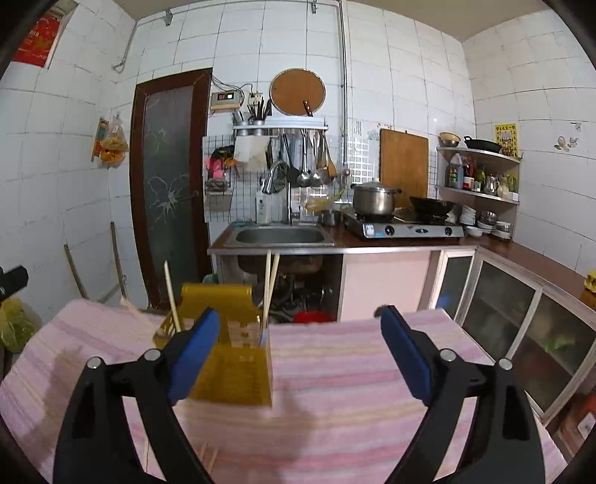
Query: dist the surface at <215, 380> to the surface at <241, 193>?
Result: Somewhere around 4.4ft.
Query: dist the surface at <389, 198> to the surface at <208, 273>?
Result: Somewhere around 4.4ft.
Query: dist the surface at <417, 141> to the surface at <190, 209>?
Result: Somewhere around 5.8ft.
